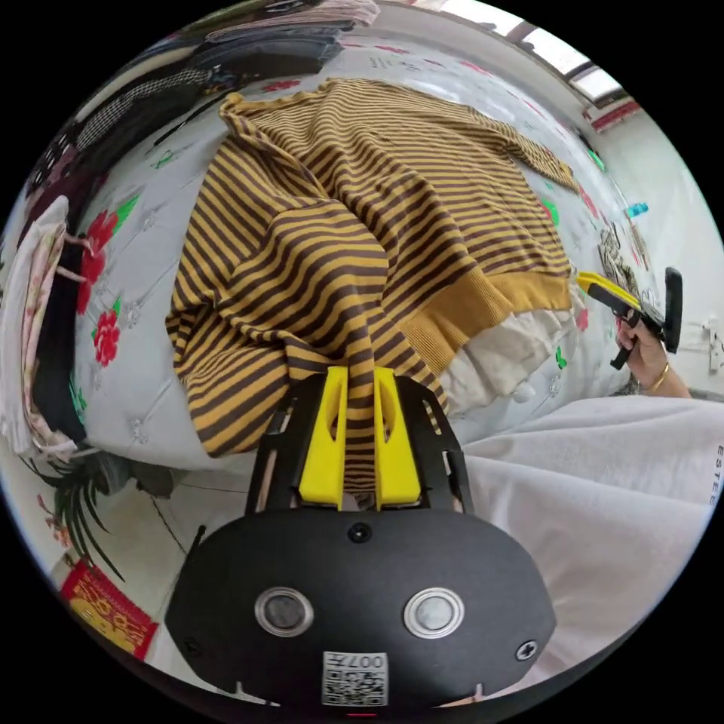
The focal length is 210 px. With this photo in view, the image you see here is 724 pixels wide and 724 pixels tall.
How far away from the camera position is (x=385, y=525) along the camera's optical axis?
0.157 feet

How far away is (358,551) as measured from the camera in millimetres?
42

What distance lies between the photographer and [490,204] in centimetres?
16.4

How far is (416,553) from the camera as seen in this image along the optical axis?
4.1cm

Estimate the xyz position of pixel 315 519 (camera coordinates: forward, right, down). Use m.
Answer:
(0.048, -0.014, 0.042)

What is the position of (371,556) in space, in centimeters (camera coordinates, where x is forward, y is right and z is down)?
(4.1, 0.1, 4.7)

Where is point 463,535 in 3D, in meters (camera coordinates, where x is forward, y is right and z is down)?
(0.044, 0.027, 0.046)

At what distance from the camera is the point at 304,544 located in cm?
4.2

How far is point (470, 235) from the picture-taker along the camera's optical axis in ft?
0.514

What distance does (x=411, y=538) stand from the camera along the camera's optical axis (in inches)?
1.75

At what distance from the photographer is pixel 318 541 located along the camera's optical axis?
0.043 meters

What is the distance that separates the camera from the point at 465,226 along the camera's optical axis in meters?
0.156
